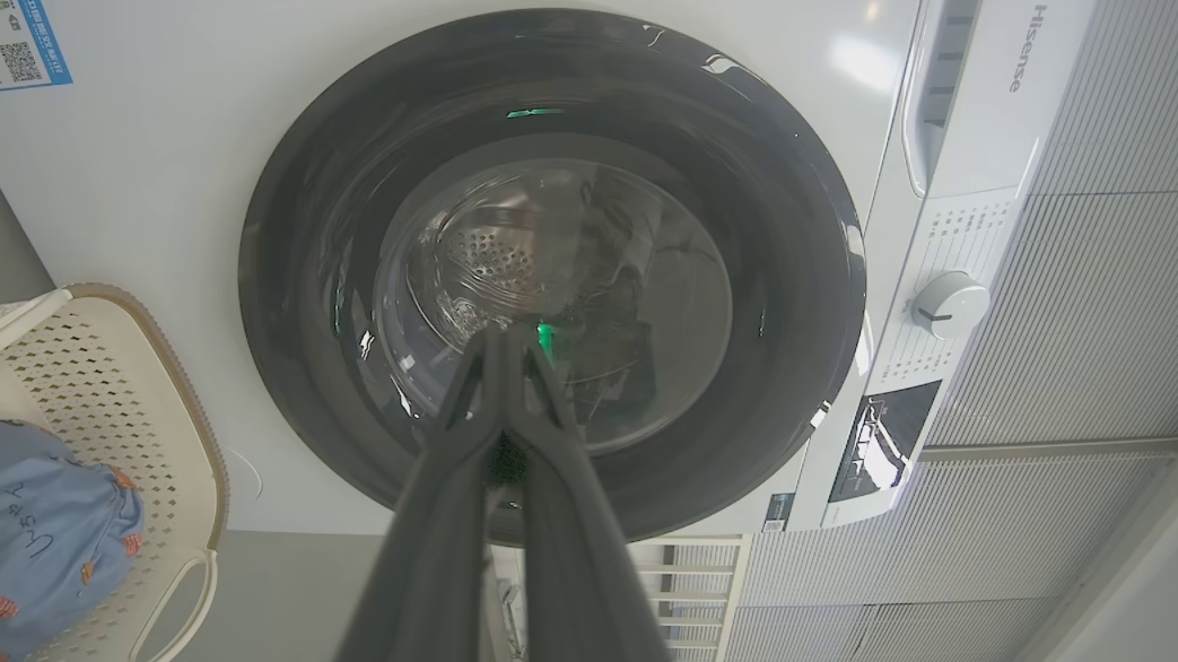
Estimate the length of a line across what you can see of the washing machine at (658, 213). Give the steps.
Actual size ~ 74.6 cm
Endpoints: (34, 245), (1024, 195)
Apparent size = sqrt((1024 - 34)**2 + (245 - 195)**2) = 991 px
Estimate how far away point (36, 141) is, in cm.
37.5
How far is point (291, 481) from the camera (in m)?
0.534
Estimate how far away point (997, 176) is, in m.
0.396
